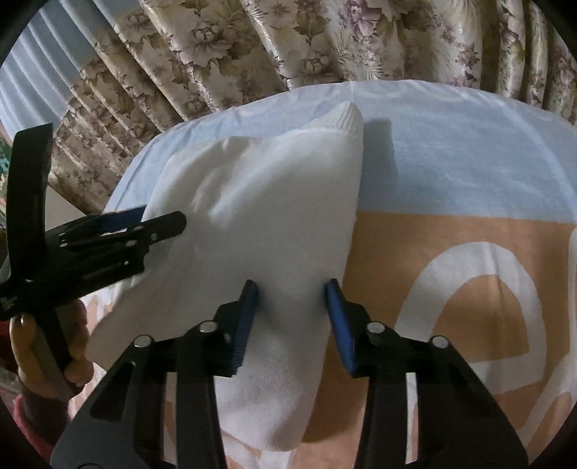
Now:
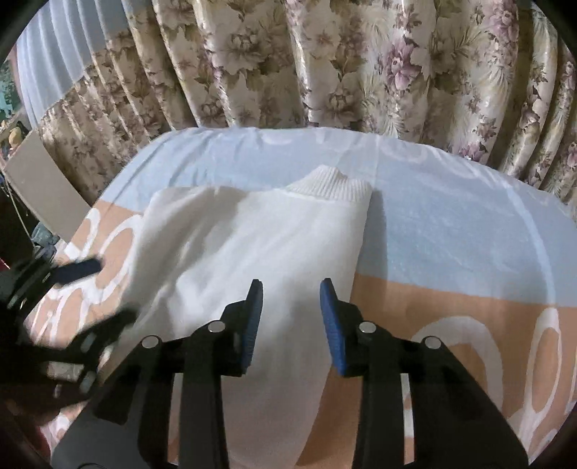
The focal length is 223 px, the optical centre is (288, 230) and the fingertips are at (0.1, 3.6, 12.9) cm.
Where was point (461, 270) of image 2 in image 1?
[467, 192]
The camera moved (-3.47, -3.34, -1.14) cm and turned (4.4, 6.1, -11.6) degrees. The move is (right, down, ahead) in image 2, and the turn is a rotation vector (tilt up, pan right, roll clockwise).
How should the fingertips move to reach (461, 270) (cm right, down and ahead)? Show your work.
In image 1: (467, 192)
Lens distortion: too large to triangulate
Depth ≈ 17.9 cm
Right of the camera ≈ 18.0 cm
Down from the camera ≈ 4.2 cm
From the fingertips = (right, down, depth) − fingertips = (18.0, 4.2, 17.9) − (0.1, 3.6, 12.9) = (17.9, 0.6, 5.0) cm
Between the fingers? no
